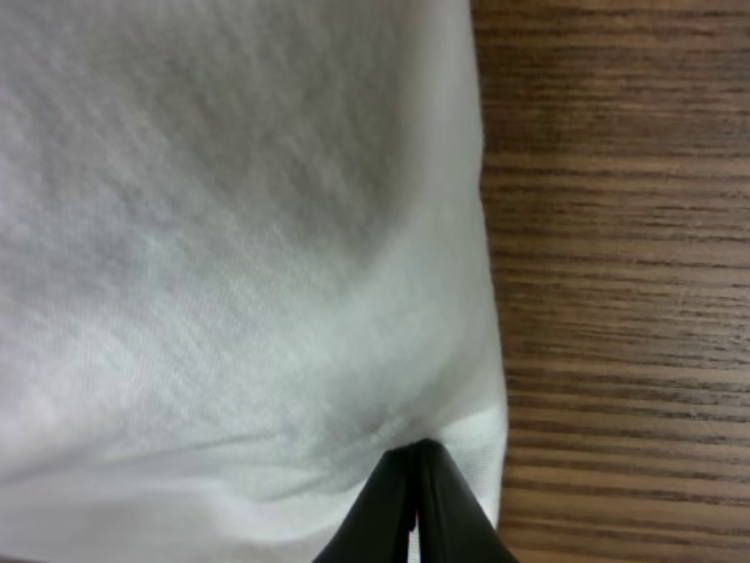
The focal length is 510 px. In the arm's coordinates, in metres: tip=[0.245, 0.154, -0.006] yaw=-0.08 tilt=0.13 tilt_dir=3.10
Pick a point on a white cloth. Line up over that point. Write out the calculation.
White cloth: pixel (210, 318)
Where the gripper would land: (417, 447)
Offset right in the picture ≈ -0.038 m
Offset up in the picture ≈ 0.026 m
Picture right, in the arm's axes = (cos(yaw), sin(yaw)) = (cos(-0.08), sin(-0.08)) = (0.997, -0.080)
Picture up, in the arm's axes = (-sin(yaw), cos(yaw)) = (0.080, 0.997)
Move = offset right × picture right + offset up × picture up = -0.038 × (0.997, -0.080) + 0.026 × (0.080, 0.997) = (-0.036, 0.029) m
Goal = tip + move = (0.245, 0.154) + (-0.036, 0.029) = (0.209, 0.183) m
Length of the move = √((-0.036)² + 0.029²) = 0.046 m
Already lined up (within 0.02 m)? 0.046 ≥ 0.02, so no
